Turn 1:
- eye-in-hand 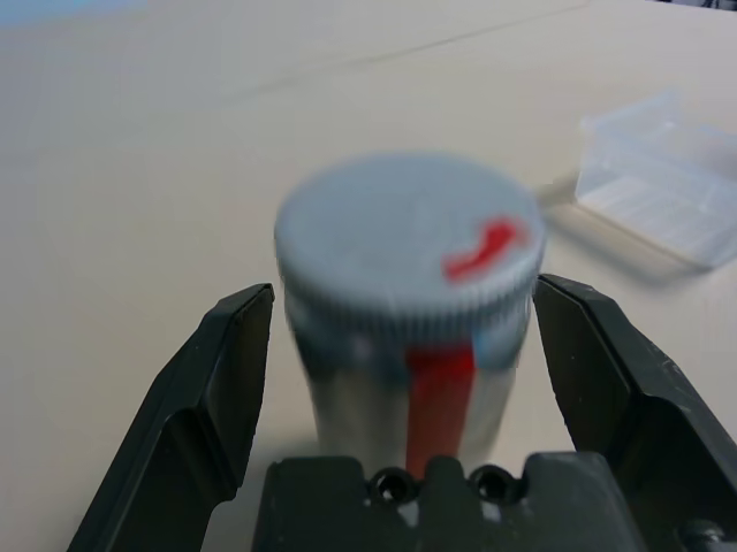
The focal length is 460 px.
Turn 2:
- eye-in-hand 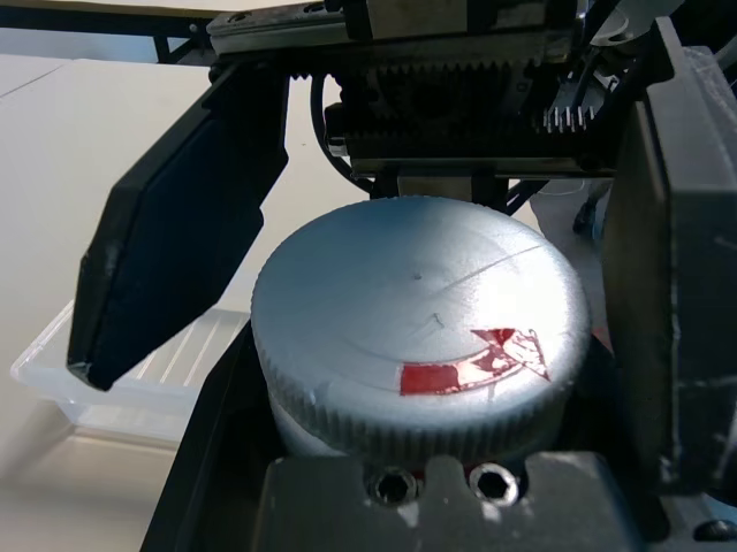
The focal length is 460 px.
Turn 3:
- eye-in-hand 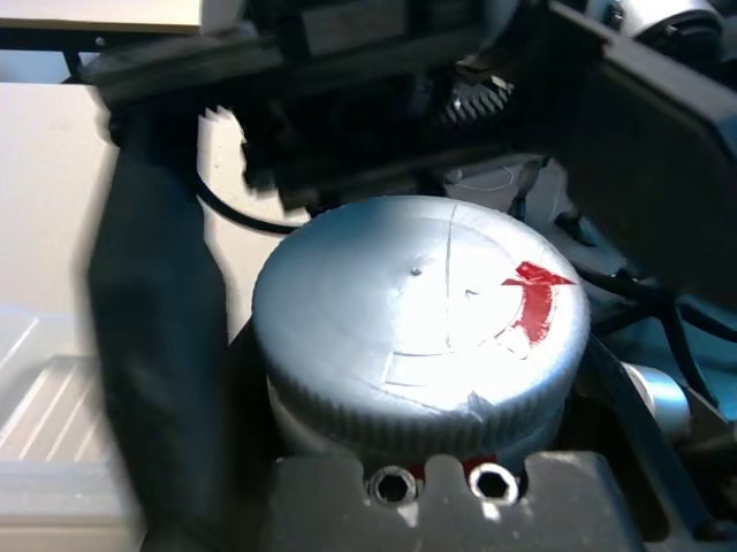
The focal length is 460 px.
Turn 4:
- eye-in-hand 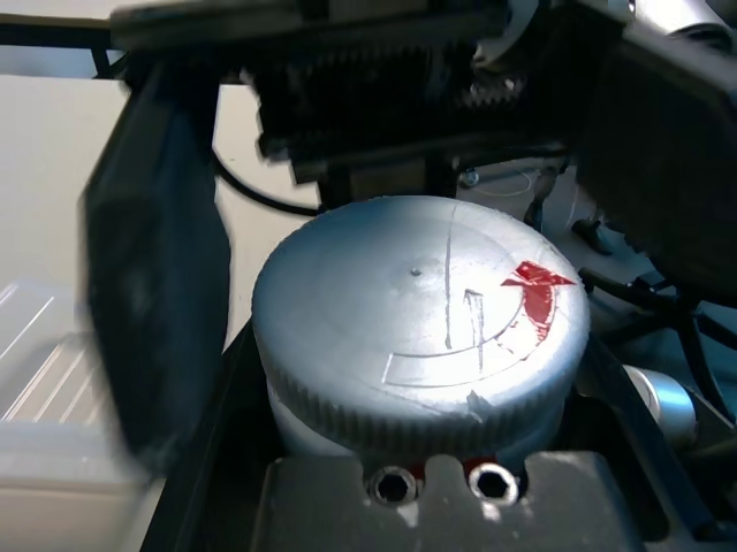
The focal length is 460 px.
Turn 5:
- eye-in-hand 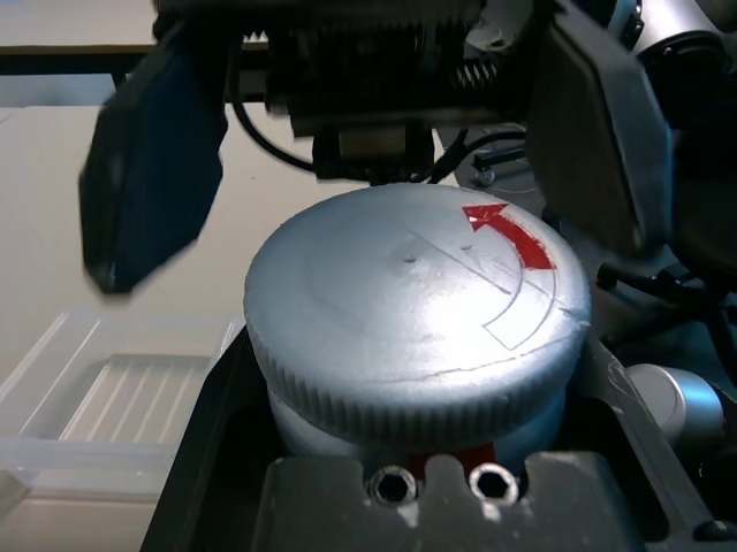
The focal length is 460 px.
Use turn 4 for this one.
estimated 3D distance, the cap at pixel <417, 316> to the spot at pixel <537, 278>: 25mm
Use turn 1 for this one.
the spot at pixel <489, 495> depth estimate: 62mm
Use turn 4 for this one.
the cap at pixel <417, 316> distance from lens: 81mm
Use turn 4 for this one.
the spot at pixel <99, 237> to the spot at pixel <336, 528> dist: 53mm
